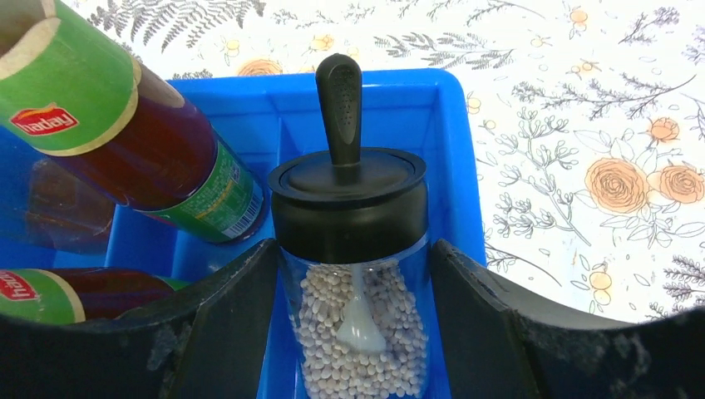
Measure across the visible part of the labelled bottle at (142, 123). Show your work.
Real size ≈ 4.5 cm
Opposite edges: (95, 186), (171, 86)
Size in the image = √((171 - 95)² + (186 - 86)²) = 126 px
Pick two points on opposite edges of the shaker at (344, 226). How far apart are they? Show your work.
Real size ≈ 5.3 cm
Opposite edges: (275, 231), (427, 222)
Size in the image = √((427 - 275)² + (231 - 222)²) = 152 px
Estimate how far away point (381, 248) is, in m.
0.12
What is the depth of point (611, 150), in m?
0.24
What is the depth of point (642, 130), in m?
0.24
